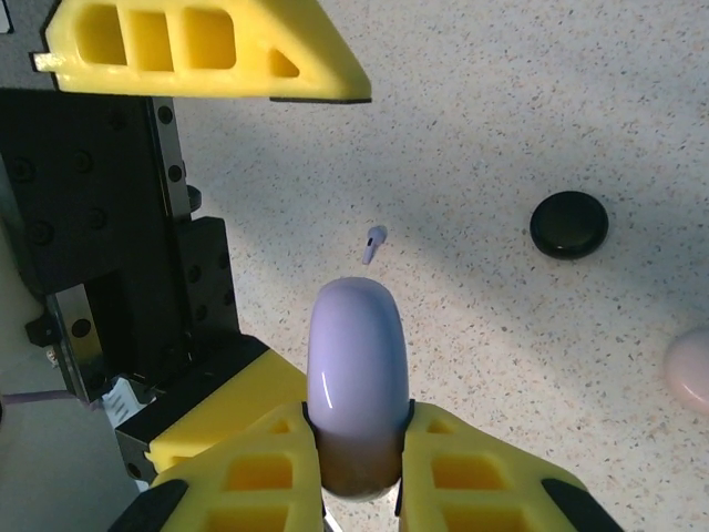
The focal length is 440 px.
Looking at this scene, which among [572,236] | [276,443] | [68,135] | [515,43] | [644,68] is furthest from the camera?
[515,43]

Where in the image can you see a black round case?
[568,225]

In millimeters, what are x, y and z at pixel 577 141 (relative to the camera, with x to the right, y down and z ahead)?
(168, -98, 325)

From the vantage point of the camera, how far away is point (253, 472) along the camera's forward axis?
0.07m

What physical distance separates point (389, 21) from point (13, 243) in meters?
0.45

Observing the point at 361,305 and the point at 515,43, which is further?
the point at 515,43

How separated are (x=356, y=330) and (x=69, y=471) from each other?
54.4cm

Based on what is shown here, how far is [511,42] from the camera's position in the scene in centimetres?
38.0

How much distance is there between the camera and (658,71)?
0.31 meters

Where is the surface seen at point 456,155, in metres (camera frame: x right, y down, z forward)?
(0.086, -0.098, 0.370)

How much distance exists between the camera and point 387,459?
80 millimetres

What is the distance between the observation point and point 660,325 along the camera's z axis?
265mm

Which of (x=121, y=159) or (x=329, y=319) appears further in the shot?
(x=121, y=159)

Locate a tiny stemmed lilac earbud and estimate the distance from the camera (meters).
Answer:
[374, 243], 0.370 meters

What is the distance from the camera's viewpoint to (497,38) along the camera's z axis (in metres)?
0.39

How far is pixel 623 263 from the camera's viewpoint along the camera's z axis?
0.28 metres

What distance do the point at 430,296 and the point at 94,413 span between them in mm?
410

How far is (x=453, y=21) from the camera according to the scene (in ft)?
1.37

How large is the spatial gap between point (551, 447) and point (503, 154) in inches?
8.65
